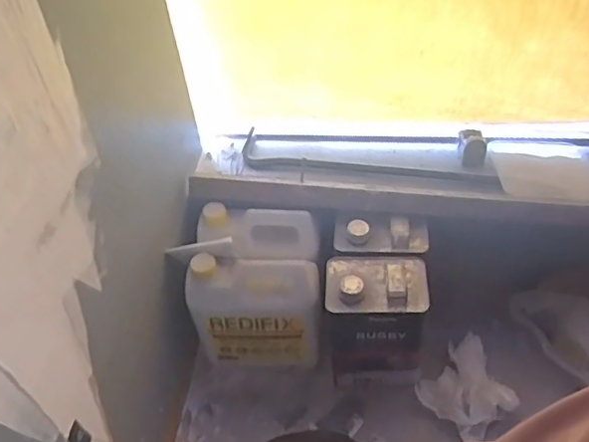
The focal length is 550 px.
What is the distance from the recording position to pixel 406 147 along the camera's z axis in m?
0.979

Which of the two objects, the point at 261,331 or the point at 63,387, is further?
the point at 261,331

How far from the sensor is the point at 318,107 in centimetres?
106.0

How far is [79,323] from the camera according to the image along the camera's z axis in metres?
0.617

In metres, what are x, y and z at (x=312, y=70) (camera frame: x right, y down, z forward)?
(0.034, -0.274, 1.004)

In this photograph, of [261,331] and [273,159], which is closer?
[261,331]

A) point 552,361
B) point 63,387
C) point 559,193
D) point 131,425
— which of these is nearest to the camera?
point 63,387

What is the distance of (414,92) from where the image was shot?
3.138 feet

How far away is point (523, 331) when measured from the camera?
99.7 cm

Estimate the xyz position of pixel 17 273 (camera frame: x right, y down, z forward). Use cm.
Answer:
(-25.3, 4.8, 52.4)

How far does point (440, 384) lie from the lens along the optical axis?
931 mm

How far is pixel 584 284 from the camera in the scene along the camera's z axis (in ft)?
3.119

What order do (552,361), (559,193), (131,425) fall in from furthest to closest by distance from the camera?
(552,361)
(559,193)
(131,425)

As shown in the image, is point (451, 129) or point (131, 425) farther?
point (451, 129)

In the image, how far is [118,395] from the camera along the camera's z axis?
2.379 feet

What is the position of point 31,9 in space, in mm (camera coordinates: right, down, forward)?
(-243, -196, 529)

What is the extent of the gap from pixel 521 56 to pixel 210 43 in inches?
22.88

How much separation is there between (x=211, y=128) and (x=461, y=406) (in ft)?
2.536

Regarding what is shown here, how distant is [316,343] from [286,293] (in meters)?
0.111

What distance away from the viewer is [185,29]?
1.101m

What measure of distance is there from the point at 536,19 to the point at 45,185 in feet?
2.313

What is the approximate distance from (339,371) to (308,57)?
1.812 feet

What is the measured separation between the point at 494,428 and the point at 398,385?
169 millimetres
